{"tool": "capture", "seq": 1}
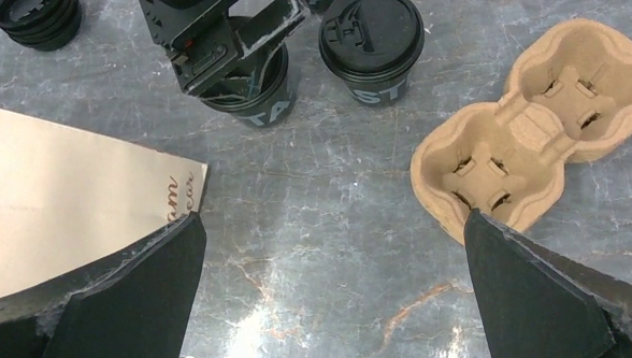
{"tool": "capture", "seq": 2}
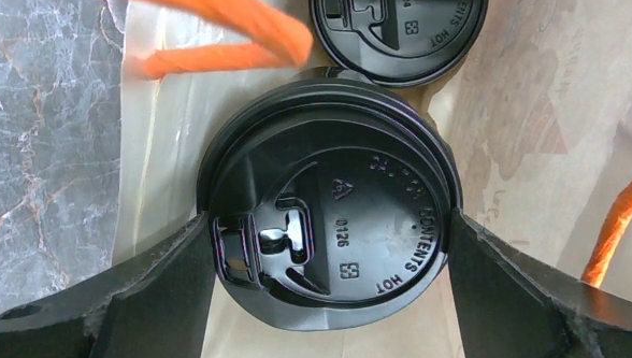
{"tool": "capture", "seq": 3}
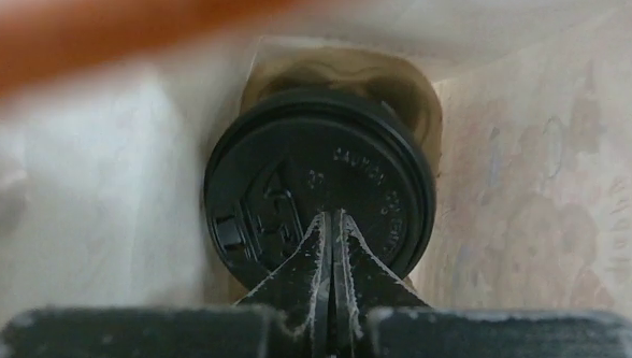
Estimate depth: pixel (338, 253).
11 cm
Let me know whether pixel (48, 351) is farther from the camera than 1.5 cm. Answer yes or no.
Yes
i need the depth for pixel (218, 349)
3 cm
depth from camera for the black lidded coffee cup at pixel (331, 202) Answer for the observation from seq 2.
14 cm
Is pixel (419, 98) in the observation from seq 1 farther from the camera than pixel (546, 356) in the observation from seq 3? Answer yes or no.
Yes
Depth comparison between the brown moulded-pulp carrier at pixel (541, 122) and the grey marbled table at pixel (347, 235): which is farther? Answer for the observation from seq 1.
The grey marbled table
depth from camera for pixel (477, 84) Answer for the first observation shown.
46 cm
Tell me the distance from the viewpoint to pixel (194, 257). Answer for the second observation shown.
12 cm
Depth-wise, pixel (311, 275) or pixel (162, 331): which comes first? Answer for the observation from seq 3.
Pixel (162, 331)
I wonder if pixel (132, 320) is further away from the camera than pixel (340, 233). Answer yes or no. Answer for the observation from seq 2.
No
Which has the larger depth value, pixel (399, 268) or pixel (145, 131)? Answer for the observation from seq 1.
Pixel (145, 131)
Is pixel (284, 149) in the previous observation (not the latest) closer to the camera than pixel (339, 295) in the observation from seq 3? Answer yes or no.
No
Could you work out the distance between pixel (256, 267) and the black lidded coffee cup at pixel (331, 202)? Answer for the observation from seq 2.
3 cm
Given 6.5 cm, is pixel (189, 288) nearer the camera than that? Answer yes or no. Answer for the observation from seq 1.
No
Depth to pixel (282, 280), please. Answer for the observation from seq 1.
45 cm
